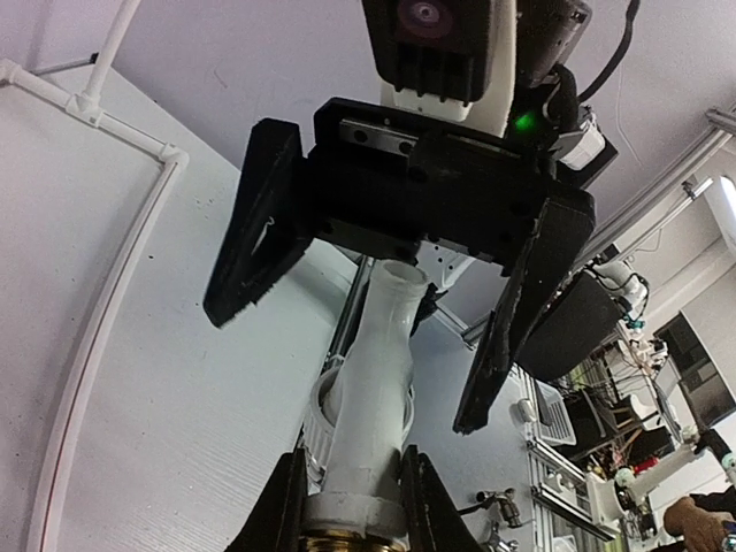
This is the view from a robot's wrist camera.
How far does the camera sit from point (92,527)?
~9.3 in
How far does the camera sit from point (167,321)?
~16.8 in
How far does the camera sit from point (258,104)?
~26.6 in
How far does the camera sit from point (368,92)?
~24.9 in
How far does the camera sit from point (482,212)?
~5.9 in
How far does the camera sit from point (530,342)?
~53.6 in
